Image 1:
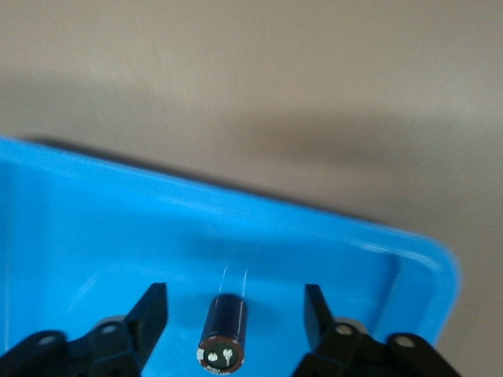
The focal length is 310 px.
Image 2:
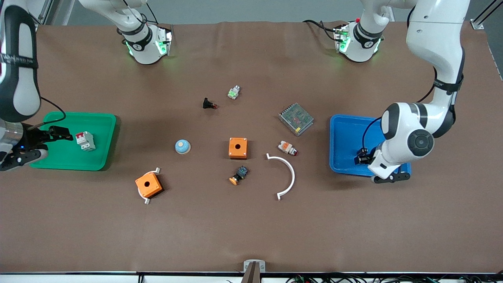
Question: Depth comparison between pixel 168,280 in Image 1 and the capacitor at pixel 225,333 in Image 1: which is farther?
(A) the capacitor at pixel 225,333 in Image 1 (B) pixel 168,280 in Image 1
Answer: B

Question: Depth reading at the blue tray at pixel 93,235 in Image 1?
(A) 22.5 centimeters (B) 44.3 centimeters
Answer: A

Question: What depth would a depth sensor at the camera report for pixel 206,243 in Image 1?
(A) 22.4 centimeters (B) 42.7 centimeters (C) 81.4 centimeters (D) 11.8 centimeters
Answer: A

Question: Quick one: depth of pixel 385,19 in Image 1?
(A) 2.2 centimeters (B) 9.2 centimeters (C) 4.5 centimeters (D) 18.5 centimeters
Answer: D

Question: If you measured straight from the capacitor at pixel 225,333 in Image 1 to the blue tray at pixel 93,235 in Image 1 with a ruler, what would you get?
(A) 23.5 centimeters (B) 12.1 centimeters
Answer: B

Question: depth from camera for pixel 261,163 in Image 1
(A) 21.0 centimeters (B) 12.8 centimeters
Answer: A

